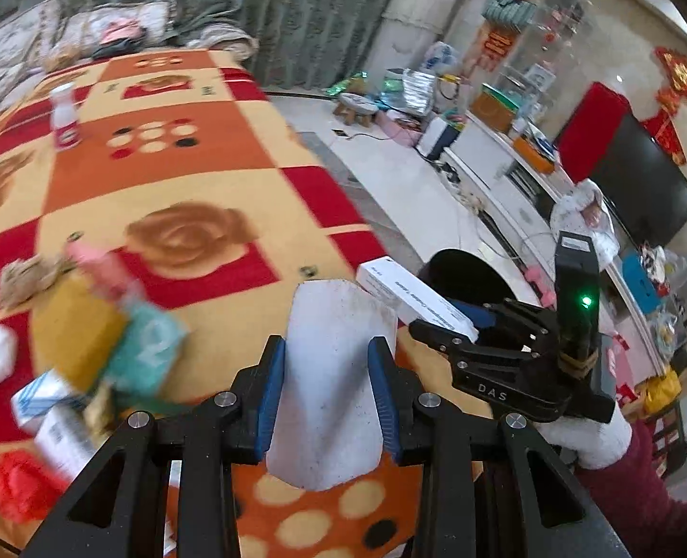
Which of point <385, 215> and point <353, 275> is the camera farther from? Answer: Point <385, 215> is the more distant one.
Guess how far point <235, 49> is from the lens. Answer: 89.2 cm, roughly.
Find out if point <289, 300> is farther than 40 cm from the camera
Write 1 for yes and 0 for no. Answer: 0
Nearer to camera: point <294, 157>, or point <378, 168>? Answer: It's point <294, 157>.
